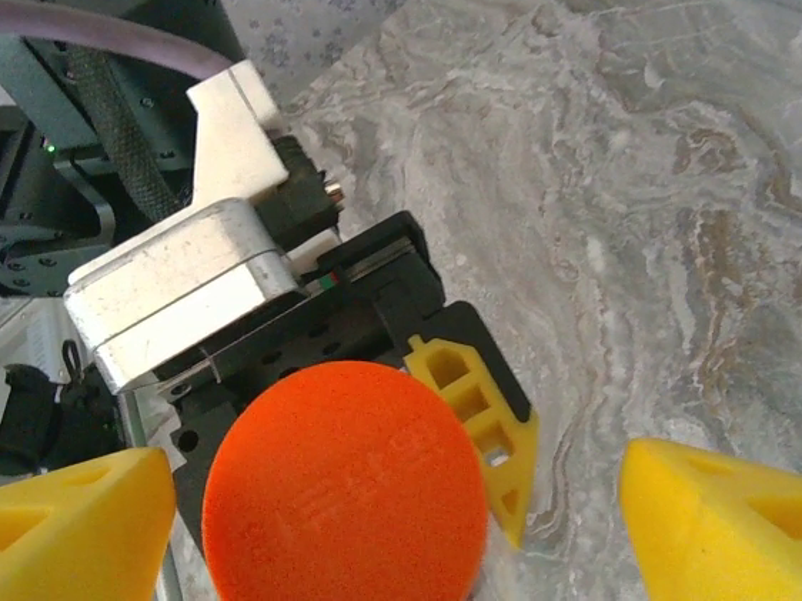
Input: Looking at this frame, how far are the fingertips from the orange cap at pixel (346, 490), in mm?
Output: 9 millimeters
